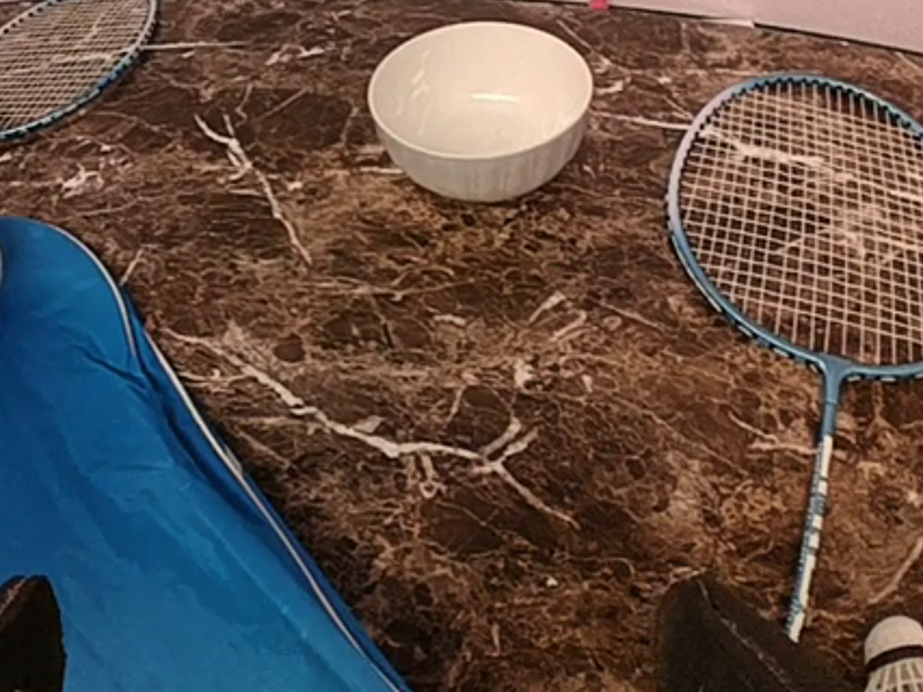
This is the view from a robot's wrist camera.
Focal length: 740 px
Facing the lens head-on, would the shuttlecock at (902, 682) be off to your right or left?
left
From the camera's view, if a tape measure were pulled out from the gripper to reach the shuttlecock, which way would it extend, left or right?
right
